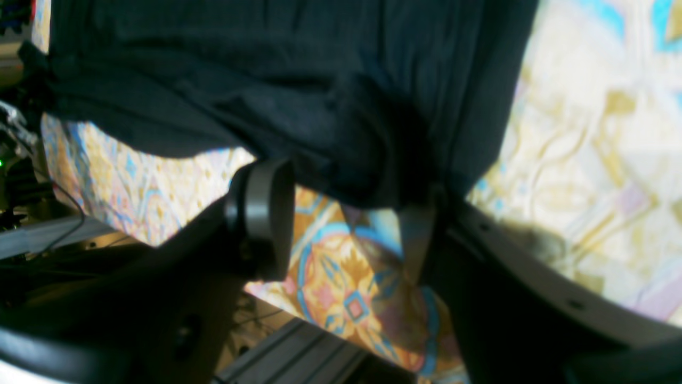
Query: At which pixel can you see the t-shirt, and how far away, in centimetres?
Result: column 266, row 64, 14.5cm
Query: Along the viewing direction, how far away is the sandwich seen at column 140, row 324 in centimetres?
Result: Sandwich not visible
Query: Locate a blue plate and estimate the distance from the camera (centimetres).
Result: Not in frame
